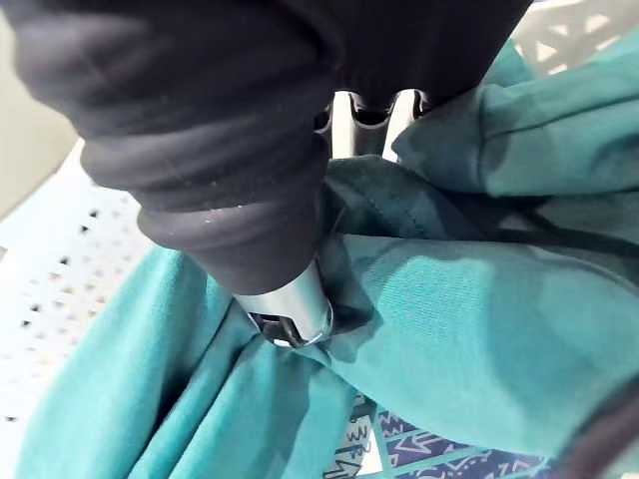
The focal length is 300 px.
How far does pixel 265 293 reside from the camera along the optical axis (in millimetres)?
68

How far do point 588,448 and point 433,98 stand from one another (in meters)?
0.10

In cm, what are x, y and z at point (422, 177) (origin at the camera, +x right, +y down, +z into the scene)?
(3.5, -2.3, 9.6)

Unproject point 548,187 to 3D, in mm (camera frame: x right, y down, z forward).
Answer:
(59, -16, 75)

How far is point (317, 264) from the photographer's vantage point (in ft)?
0.25

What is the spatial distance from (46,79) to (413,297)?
0.255 feet

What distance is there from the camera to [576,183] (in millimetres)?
73

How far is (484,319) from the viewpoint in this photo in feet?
0.22

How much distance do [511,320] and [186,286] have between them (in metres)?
0.08

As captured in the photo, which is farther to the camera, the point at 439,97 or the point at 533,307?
the point at 439,97

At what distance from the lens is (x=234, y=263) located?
0.06 metres

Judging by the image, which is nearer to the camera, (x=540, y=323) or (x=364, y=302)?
(x=540, y=323)

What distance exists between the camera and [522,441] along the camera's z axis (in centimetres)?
6.7

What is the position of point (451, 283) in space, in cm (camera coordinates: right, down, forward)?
(3.2, 0.8, 7.0)

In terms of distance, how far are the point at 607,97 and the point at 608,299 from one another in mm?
46

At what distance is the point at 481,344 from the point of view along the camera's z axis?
2.60 inches

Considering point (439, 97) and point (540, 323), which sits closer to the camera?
point (540, 323)

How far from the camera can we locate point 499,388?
66 mm

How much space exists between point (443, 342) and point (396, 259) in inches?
0.87

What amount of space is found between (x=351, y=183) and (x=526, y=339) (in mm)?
62

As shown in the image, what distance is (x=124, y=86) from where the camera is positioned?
0.128ft
